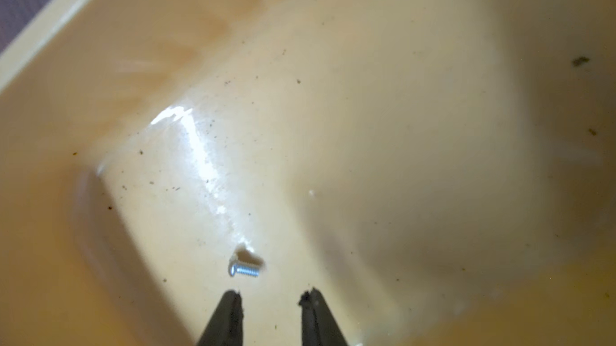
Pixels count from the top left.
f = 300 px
<question>For a straight-on approach to the shallow yellow-orange plastic storage box near [372, 80], what lateral and vertical repositioning does the gripper need first?</question>
<answer>About 4.0 cm to the right and 5.5 cm up.</answer>
<question>Is the shallow yellow-orange plastic storage box near [372, 80] still farther away than 8 cm along the line the tool tip is pointing?</question>
<answer>no</answer>
